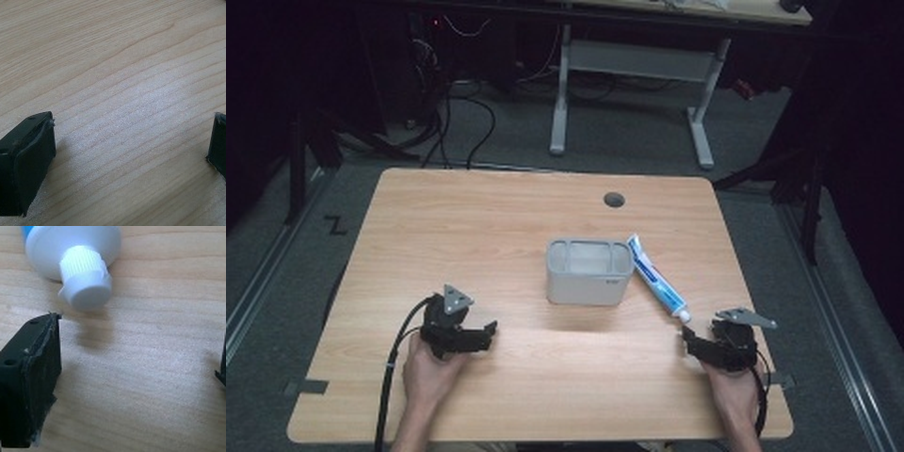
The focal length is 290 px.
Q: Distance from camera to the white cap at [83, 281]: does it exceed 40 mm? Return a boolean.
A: True
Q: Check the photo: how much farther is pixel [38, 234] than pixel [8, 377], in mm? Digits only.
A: 32
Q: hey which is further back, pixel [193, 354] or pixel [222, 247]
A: pixel [222, 247]
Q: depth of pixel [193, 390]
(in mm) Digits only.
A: 105
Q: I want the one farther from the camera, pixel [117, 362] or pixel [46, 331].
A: pixel [117, 362]
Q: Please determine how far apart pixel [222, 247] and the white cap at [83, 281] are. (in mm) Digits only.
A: 78
